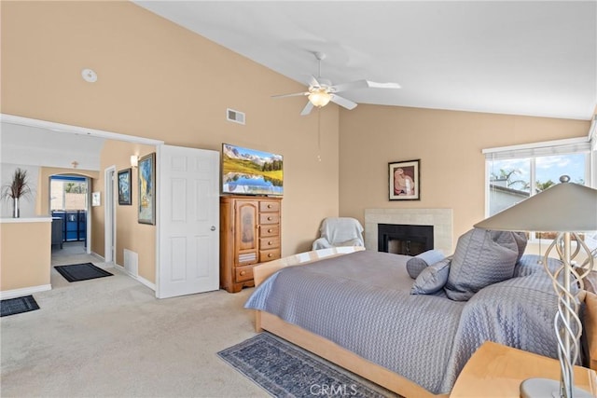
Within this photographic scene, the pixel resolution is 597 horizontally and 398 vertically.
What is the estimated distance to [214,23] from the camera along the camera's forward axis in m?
3.83

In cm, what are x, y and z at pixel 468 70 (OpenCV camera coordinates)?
(175, -133, 306)

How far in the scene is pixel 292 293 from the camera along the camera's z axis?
2.29 metres

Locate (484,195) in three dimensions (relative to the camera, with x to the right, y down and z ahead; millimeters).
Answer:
(2863, -57, 4562)

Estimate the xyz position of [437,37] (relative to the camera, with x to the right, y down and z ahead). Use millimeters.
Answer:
(1217, -1418, 2605)

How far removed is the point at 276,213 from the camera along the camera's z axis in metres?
4.68

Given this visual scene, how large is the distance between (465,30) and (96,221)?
7795 millimetres

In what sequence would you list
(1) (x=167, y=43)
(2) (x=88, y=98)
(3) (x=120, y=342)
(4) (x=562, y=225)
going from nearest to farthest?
(4) (x=562, y=225) < (3) (x=120, y=342) < (2) (x=88, y=98) < (1) (x=167, y=43)

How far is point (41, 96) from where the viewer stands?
2988 mm

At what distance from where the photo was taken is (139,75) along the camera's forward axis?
145 inches

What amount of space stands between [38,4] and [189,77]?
1.62 m

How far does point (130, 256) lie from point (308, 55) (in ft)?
14.1

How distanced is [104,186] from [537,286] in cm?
740

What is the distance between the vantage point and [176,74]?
13.1 ft

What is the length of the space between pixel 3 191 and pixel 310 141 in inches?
254

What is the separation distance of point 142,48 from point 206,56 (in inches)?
35.3

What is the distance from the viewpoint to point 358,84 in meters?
3.28

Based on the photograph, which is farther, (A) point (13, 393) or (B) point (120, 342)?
(B) point (120, 342)

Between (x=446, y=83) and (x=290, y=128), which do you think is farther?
(x=290, y=128)

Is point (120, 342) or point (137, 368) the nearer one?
point (137, 368)

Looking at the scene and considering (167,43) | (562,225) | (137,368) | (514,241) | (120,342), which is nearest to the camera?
(562,225)

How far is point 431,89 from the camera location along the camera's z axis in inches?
157

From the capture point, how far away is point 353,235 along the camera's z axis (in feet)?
18.2
